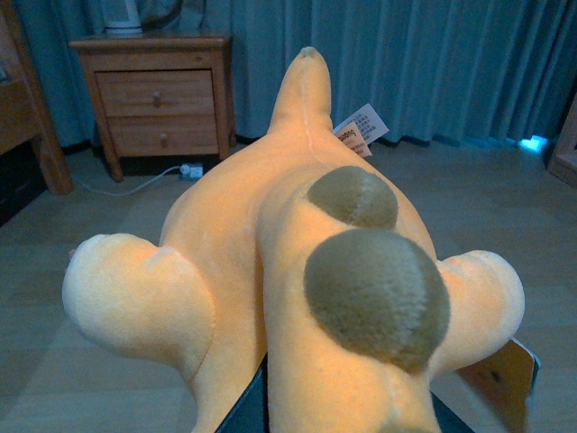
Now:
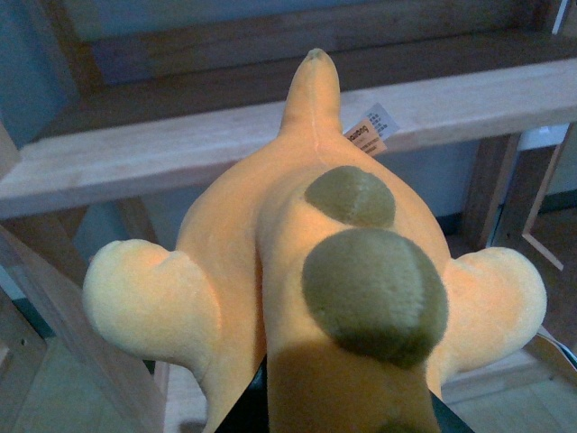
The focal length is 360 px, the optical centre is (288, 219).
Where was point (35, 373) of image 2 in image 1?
hidden
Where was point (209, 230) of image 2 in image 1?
moved
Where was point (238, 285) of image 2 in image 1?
moved
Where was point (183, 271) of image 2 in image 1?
moved
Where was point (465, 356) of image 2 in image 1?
moved
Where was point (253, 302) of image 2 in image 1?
moved
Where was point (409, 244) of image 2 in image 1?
on the gripper
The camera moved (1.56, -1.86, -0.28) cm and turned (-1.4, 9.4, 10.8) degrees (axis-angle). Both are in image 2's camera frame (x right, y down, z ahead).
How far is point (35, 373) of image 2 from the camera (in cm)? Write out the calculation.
Match in image 1: hidden, so can't triangulate
Depth by eye ≈ 73.8 cm
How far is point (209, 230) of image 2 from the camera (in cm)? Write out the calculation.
Match in image 1: it moved, so can't triangulate
Depth by eye ≈ 13.1 cm
